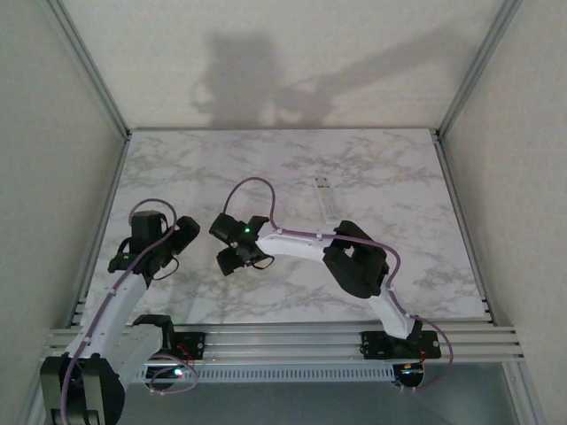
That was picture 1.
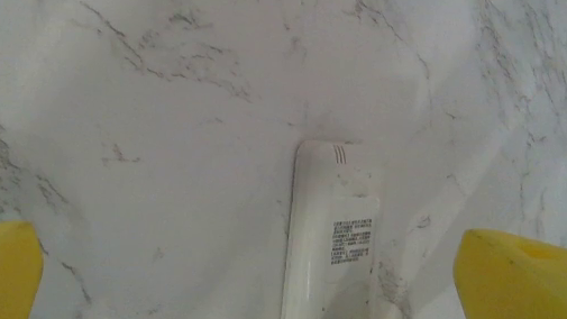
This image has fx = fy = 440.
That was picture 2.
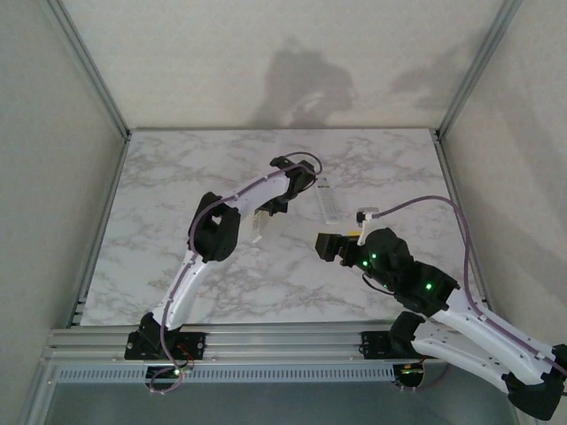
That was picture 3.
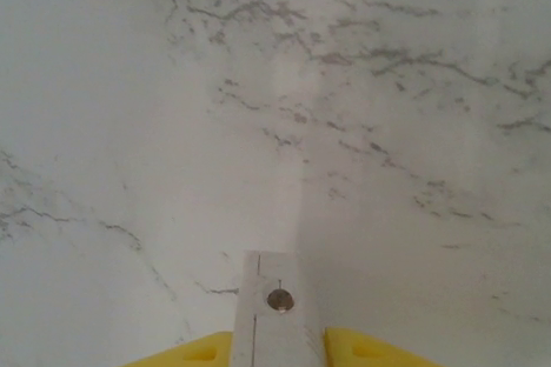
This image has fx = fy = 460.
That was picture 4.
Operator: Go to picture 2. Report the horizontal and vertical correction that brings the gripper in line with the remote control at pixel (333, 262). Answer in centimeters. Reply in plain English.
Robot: It needs 4.0 centimeters right and 9.4 centimeters down.
